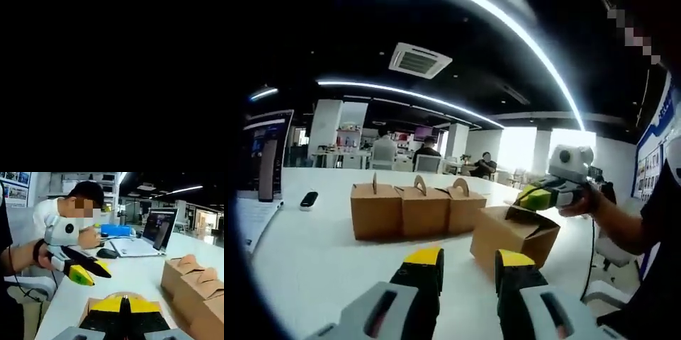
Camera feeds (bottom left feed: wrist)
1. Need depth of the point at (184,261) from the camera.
roughly 292 millimeters
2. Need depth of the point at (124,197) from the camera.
roughly 5336 millimeters
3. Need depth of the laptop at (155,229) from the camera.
roughly 727 millimeters
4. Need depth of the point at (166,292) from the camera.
roughly 325 millimeters
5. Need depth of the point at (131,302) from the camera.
roughly 101 millimeters
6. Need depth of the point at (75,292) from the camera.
roughly 322 millimeters
